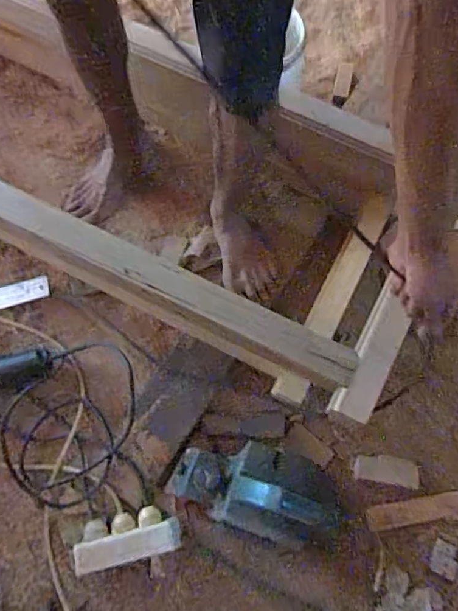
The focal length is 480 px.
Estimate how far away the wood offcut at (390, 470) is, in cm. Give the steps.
Endpoints: (353, 464), (419, 476)
Physical span: about 12.2 cm
Span in pixels = sqrt((419 - 353)^2 + (476 - 464)^2) = 67 px
Depth = focal length * physical span / span in pixels = 480 * 12.2 / 67 = 87.4 cm
